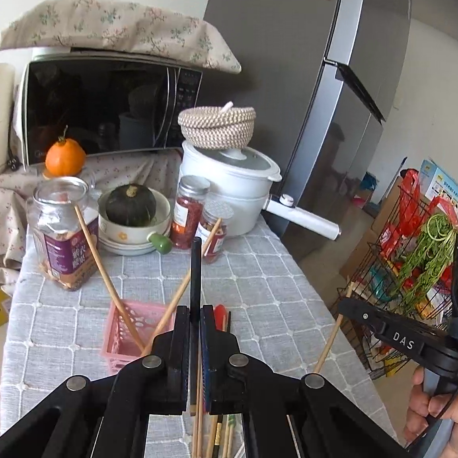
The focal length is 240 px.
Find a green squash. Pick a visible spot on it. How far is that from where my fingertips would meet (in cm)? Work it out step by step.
Where the fingertips would meet: at (195, 314), depth: about 13.1 cm
Green squash: at (130, 205), depth: about 44.3 cm
Forward = object depth - fingertip depth = 44.3 - 13.1 = 31.2 cm
Right of the fingertips: about -12.2 cm
Down from the fingertips: about -12.0 cm
Distance = sqrt(forward^2 + right^2 + down^2) = sqrt(31.2^2 + (-12.2)^2 + (-12.0)^2) = 35.6 cm
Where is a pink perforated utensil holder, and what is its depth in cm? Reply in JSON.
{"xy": [150, 312], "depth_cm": 29.0}
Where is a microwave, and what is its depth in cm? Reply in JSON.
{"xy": [115, 102], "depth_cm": 48.5}
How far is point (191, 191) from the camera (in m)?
0.448
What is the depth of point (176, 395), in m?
0.069
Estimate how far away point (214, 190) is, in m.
0.506
